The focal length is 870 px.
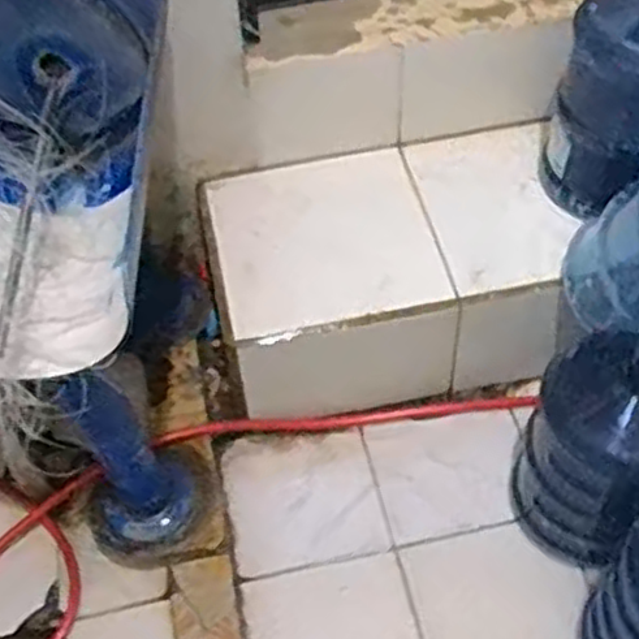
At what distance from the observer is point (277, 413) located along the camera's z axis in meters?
1.652

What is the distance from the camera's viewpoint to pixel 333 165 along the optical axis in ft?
5.769

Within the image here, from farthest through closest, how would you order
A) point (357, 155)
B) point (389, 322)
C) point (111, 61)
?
point (357, 155) > point (389, 322) > point (111, 61)

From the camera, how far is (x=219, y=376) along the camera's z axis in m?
1.731

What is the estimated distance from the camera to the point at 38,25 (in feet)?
3.997

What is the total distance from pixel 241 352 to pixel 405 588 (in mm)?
503

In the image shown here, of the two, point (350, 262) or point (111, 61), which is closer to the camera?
point (111, 61)

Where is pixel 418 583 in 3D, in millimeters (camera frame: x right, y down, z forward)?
(172, 460, 1524)

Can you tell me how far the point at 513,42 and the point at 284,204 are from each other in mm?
538

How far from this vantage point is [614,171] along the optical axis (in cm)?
152.4

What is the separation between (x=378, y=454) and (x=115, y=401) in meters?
0.516

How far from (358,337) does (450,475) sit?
12.19 inches

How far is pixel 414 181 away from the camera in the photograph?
5.653 ft

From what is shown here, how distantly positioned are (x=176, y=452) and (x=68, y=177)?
2.045ft

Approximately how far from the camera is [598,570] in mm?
1455

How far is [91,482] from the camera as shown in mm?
1643

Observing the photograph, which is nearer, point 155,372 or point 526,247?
point 526,247

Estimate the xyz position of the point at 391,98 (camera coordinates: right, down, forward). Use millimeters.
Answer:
(138, -428, 1688)

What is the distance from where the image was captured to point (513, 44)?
1.667m

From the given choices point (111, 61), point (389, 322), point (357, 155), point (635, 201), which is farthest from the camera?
point (357, 155)

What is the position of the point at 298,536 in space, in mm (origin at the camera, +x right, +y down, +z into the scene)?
(-38, 399, 1603)

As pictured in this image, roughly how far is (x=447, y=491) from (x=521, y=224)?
51.2cm

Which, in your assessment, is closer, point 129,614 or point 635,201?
point 635,201
